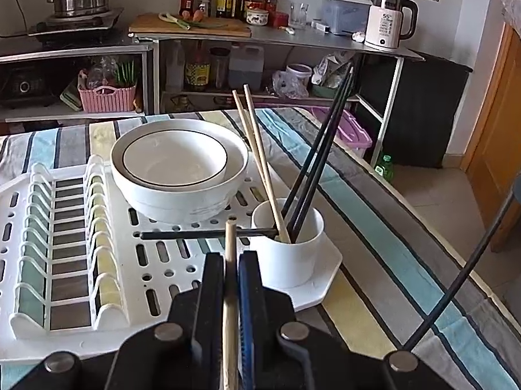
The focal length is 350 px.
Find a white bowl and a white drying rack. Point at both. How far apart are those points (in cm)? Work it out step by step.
White bowl: at (172, 205), depth ≈ 34.1 cm
White drying rack: at (60, 269), depth ≈ 32.5 cm
Difference across the image ≈ 13.6 cm
Depth difference = 34.1 − 32.5 = 1.6 cm
Distance = √(difference across the image² + depth difference²) = √(13.6² + 1.6²) = 13.7 cm
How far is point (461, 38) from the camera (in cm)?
167.6
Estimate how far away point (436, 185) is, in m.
1.792
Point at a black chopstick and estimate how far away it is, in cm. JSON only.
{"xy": [270, 230], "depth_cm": 31.0}
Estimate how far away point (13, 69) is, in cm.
121.4
